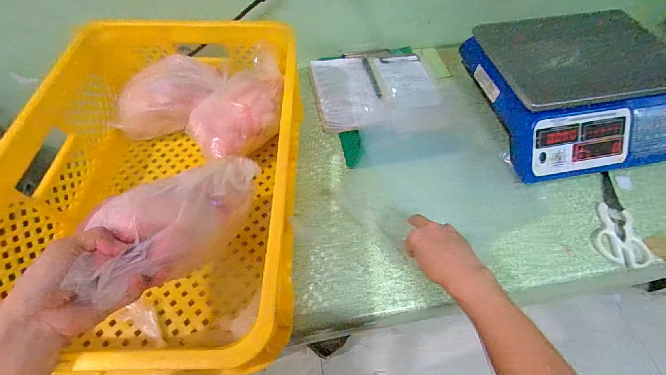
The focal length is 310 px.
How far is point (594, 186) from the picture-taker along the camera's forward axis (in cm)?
54.7

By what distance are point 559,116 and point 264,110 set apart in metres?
0.489

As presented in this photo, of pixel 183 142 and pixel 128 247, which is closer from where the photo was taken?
pixel 128 247

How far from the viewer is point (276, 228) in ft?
1.062

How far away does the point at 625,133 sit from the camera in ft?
1.747

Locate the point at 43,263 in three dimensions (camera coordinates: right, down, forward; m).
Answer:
(-0.232, 0.061, 0.246)

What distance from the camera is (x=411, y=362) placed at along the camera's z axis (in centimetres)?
110.8

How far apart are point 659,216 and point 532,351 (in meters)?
0.442

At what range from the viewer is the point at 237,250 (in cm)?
46.9

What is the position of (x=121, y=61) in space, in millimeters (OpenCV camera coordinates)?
(-375, -223, 544)

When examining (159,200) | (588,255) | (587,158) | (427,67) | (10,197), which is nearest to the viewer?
(159,200)

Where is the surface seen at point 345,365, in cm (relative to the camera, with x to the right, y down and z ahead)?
(4.8, 66.3, 114.2)

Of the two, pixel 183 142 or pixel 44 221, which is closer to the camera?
pixel 44 221

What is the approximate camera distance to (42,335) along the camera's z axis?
238 millimetres

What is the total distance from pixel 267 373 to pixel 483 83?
111.4cm

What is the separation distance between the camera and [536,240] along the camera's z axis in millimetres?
490

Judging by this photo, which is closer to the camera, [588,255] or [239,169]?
[239,169]

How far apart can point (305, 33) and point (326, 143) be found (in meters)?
0.270

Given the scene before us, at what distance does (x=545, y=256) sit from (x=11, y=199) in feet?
2.432

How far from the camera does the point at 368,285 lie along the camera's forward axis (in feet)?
1.475

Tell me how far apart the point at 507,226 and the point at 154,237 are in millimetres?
509

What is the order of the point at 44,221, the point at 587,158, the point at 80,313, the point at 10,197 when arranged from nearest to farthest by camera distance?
1. the point at 80,313
2. the point at 10,197
3. the point at 44,221
4. the point at 587,158

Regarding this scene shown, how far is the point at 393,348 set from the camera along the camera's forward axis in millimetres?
1129
